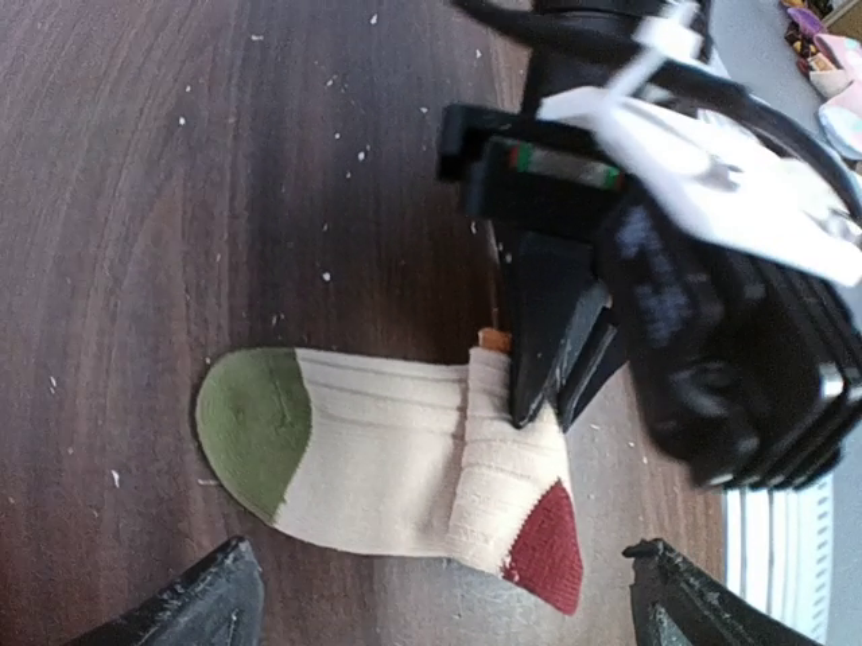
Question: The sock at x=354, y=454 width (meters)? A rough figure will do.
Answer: ~0.08 m

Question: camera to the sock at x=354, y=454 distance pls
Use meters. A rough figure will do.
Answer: ~0.16 m

